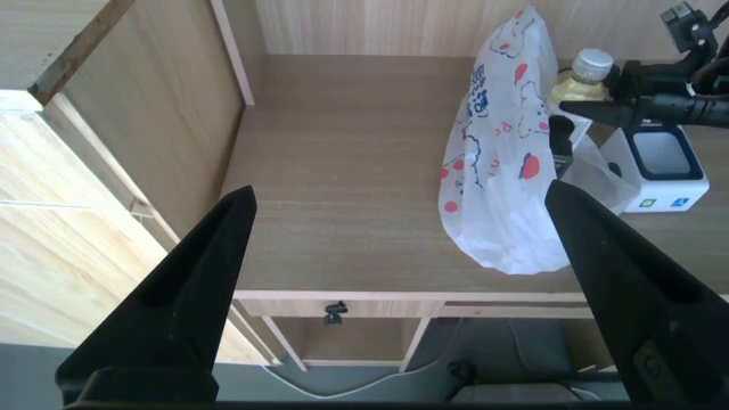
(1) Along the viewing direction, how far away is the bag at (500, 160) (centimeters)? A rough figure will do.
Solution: Maybe 44 cm.
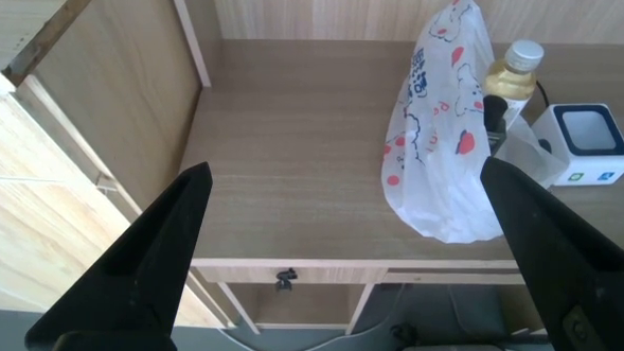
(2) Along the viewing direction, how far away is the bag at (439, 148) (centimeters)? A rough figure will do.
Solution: Maybe 44 cm.
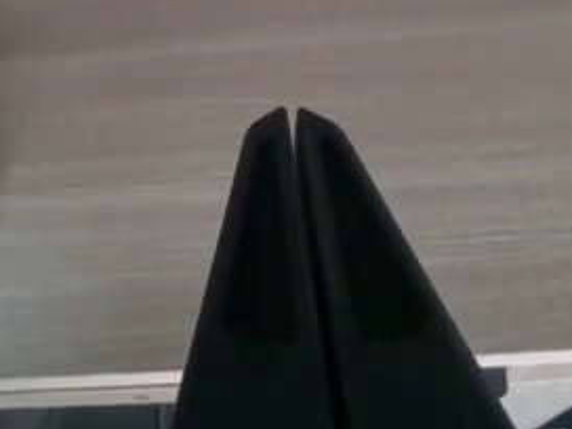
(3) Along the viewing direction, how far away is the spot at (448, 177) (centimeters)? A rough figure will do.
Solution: Maybe 49 cm.
